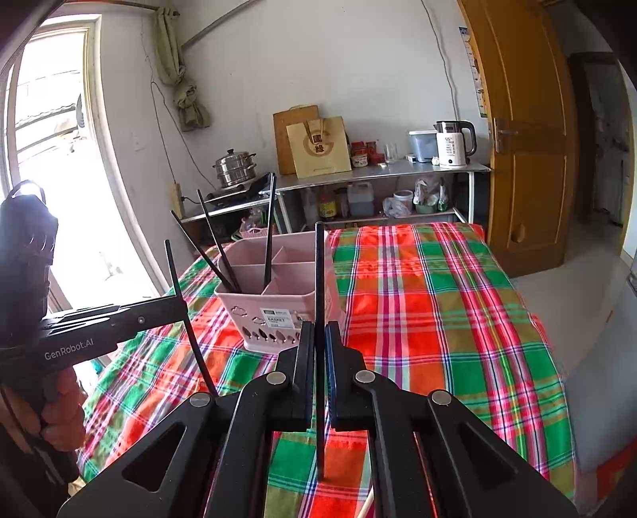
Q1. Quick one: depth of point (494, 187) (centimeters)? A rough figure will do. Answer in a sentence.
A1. Point (494, 187) sits 98 centimeters from the camera.

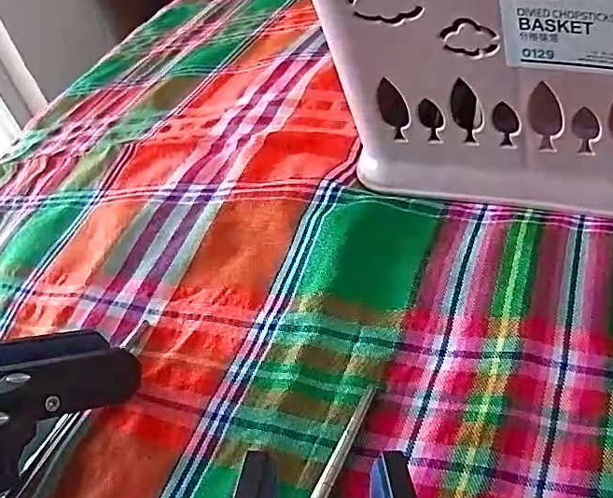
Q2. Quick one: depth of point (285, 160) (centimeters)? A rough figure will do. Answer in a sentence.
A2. Point (285, 160) sits 26 centimeters from the camera.

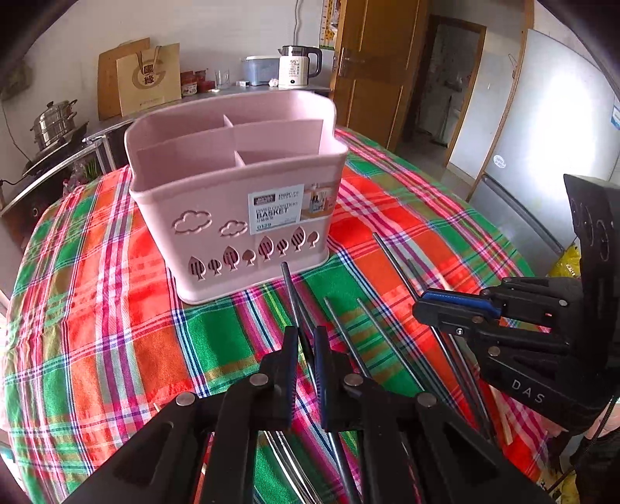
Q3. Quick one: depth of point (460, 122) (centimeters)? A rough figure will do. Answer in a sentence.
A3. Point (460, 122) sits 190 centimeters from the camera.

